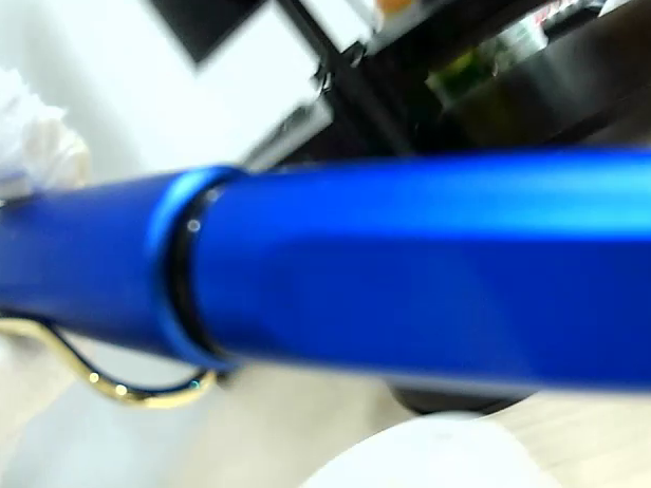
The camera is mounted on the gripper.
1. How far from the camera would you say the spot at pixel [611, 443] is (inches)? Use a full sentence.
The spot at pixel [611, 443] lies at roughly 7.9 in from the camera.
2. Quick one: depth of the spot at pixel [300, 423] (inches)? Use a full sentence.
From where the picture was taken, the spot at pixel [300, 423] is about 15.5 in away.
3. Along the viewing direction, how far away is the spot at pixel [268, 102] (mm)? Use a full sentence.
In this image, the depth of the spot at pixel [268, 102] is roughly 772 mm.
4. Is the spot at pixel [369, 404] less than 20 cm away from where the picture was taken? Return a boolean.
False
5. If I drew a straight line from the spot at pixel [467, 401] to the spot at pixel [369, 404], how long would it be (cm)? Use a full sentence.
The estimated distance from the spot at pixel [369, 404] to the spot at pixel [467, 401] is 8.1 cm.
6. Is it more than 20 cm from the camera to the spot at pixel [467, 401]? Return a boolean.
True
